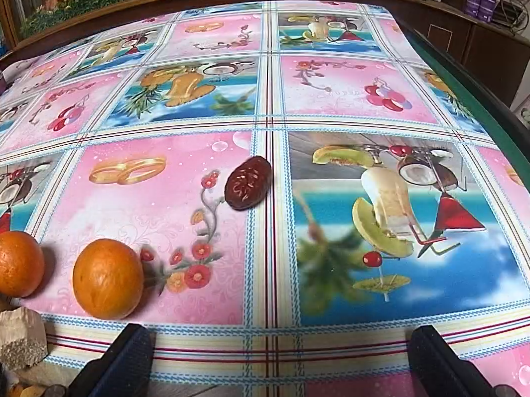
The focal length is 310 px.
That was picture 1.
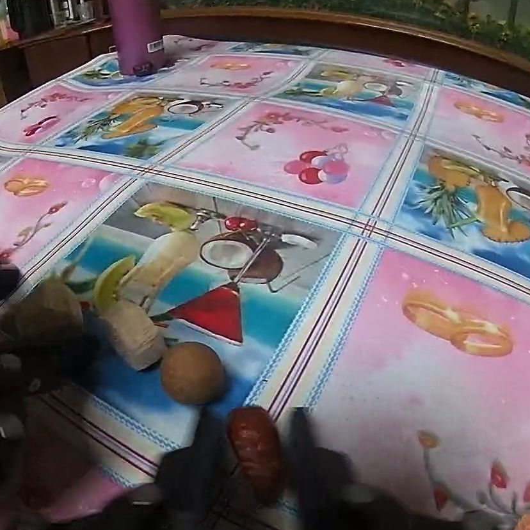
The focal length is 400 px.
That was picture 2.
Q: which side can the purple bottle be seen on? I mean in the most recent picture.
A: Left
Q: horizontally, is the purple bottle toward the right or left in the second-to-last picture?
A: Right
